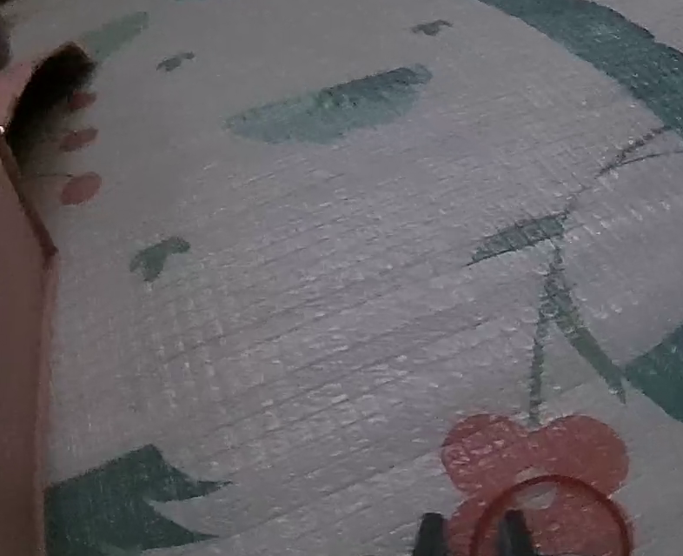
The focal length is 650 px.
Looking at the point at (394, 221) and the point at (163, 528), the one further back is the point at (394, 221).
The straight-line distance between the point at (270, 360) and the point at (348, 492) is 57 mm.
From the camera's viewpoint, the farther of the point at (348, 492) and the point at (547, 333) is the point at (547, 333).
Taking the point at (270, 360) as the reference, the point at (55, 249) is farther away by 62 mm.
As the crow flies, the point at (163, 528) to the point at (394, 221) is 142 mm.
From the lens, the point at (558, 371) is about 194 mm away.
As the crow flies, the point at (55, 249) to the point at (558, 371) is 220 mm.
